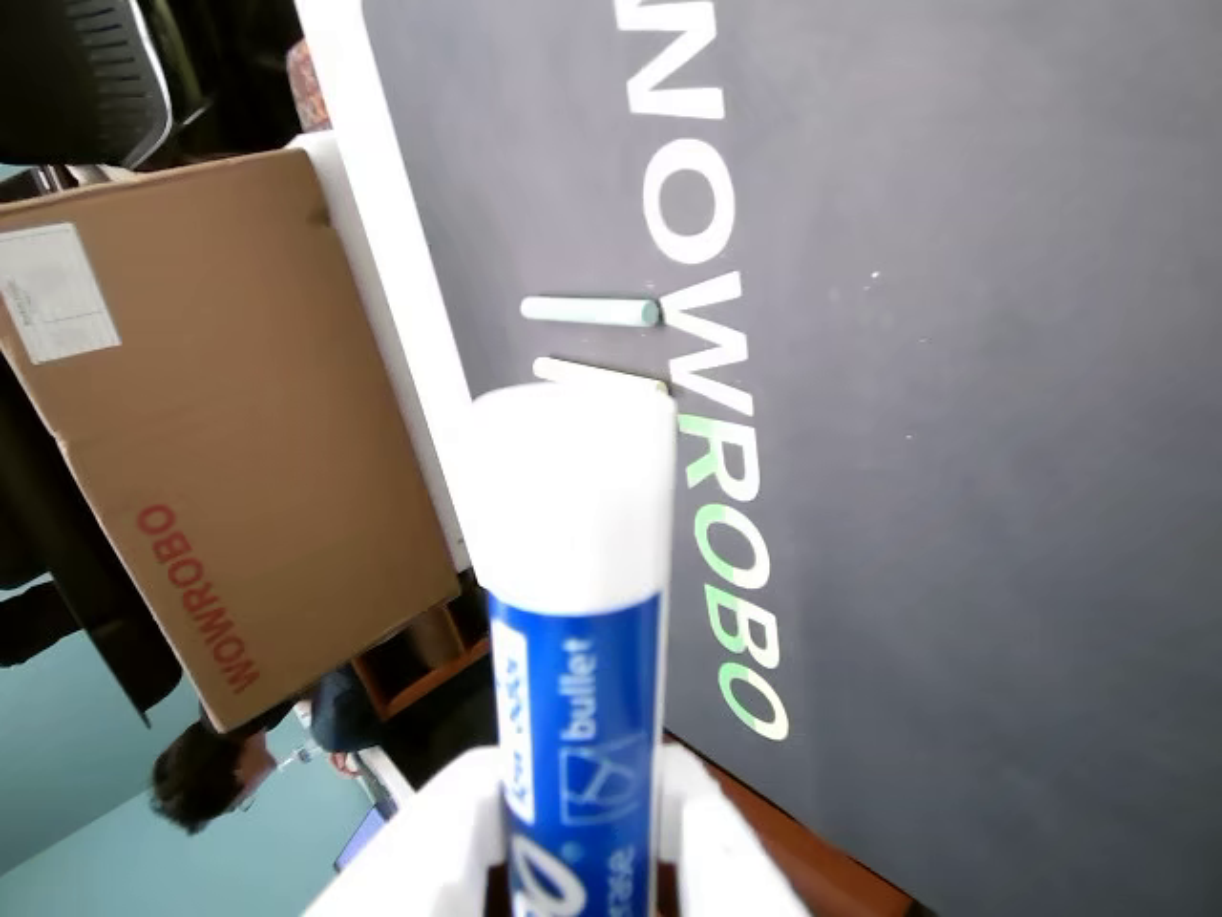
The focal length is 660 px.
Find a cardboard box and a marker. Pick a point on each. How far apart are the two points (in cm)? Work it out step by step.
Cardboard box: at (188, 342), depth ≈ 44.9 cm
Marker: at (596, 310), depth ≈ 26.4 cm
Offset across the image ≈ 28.0 cm
Depth offset = 44.9 - 26.4 = 18.5 cm
Distance = √(offset across the image² + depth offset²) = √(28.0² + 18.5²) = 33.6 cm
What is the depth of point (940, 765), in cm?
23.4
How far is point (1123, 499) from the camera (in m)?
0.157
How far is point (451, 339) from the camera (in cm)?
38.8
